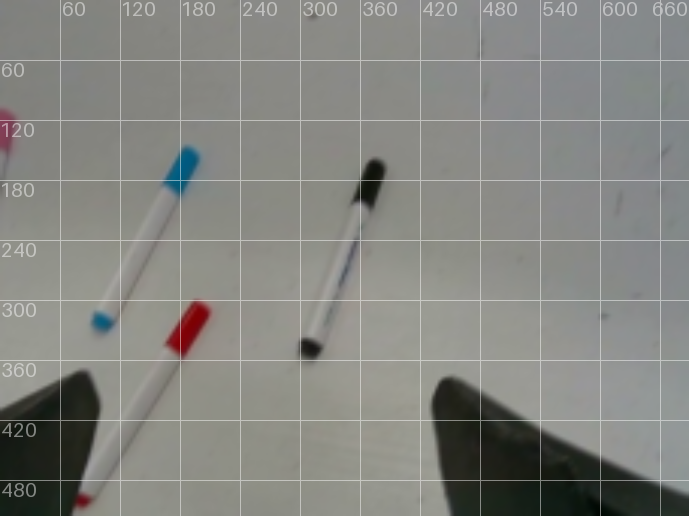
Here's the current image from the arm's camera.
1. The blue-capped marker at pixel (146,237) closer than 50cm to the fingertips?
Yes
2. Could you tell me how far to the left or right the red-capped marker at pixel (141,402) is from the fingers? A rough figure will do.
7cm left
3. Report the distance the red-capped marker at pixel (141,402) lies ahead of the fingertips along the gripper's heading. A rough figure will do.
10cm
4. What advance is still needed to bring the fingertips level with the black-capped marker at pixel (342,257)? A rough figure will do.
17cm
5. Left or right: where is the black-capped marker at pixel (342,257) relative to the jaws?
Right
